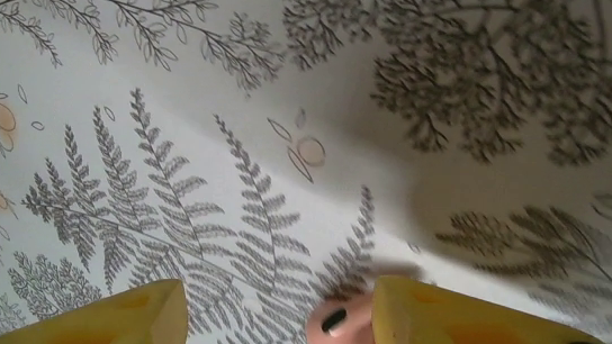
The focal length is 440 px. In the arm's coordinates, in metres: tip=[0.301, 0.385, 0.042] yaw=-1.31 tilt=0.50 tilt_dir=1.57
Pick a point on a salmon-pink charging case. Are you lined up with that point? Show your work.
Salmon-pink charging case: pixel (340, 333)
Going straight down, the gripper lands at: (325, 238)
Offset right in the picture ~ 0.008 m
Offset up in the picture ~ -0.019 m
Picture right, in the arm's axes = (cos(yaw), sin(yaw)) = (cos(-1.31), sin(-1.31)) = (0.258, -0.966)
Picture up, in the arm's axes = (-sin(yaw), cos(yaw)) = (0.966, 0.258)
Move = offset right * picture right + offset up * picture up = 0.008 * (0.258, -0.966) + (-0.019) * (0.966, 0.258) = (-0.016, -0.013) m
New position = tip + move = (0.301, 0.385) + (-0.016, -0.013) = (0.285, 0.372) m
Distance to move = sqrt((-0.016)**2 + (-0.013)**2) = 0.021 m
Lined up (within 0.02 m)? 0.021 >= 0.02, so no
